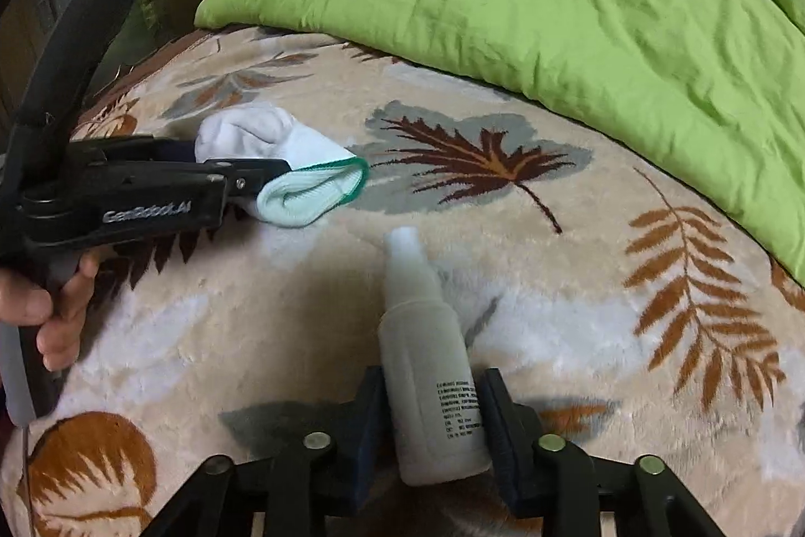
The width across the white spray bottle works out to 28 mm.
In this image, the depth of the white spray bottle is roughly 101 mm.
